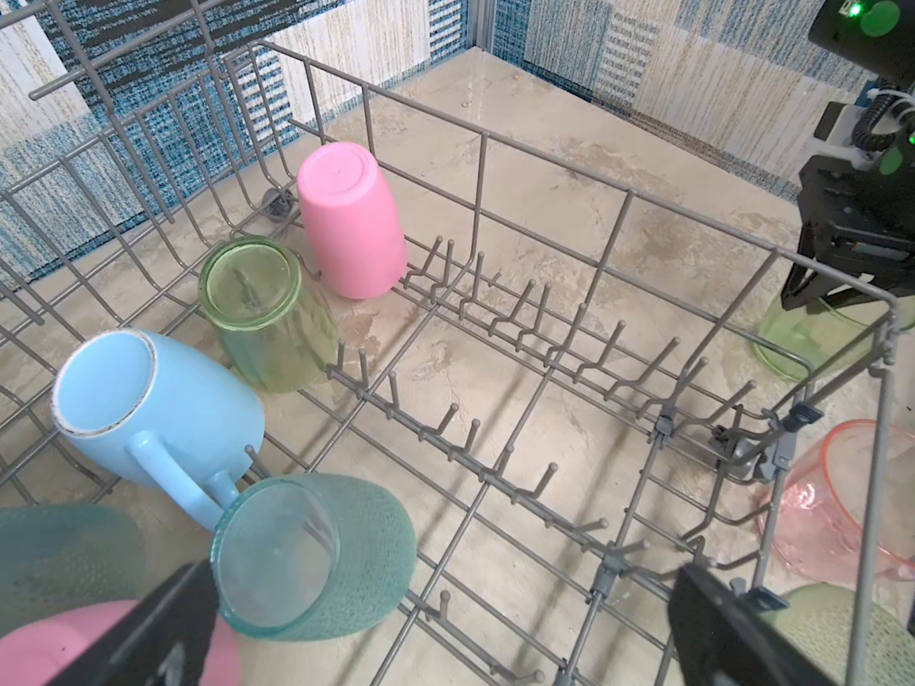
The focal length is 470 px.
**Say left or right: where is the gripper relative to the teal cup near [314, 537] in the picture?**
Right

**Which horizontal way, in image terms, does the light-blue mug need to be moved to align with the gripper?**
Right

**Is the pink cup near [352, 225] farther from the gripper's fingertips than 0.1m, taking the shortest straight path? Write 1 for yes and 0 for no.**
1

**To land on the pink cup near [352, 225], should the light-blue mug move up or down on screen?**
Up

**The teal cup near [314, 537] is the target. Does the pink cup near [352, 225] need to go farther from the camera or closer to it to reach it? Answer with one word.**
Closer

